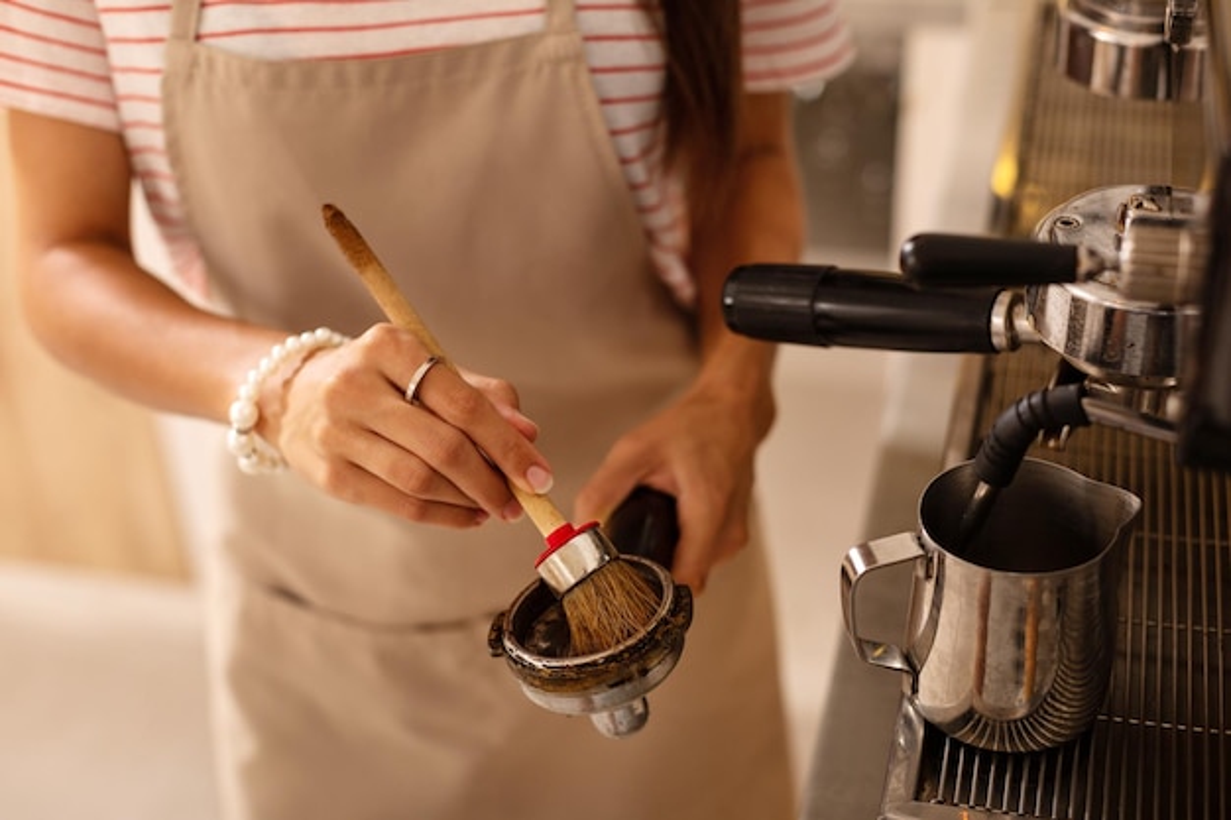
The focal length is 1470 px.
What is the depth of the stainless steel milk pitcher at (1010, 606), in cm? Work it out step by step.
Endpoints: (841, 600), (1119, 602)
True size ≈ 12.3 cm
Size in pixels = √((1119 − 841)² + (602 − 600)²) = 278 px
Distance = focal length × true size / size in pixels = 1470 × 12.3 / 278 = 65.0 cm
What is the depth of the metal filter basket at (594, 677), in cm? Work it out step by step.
Endpoints: (519, 594), (671, 674)
True size ≈ 7.6 cm
Size in pixels = √((671 − 519)² + (674 − 594)²) = 172 px
Distance = focal length × true size / size in pixels = 1470 × 7.6 / 172 = 65.0 cm
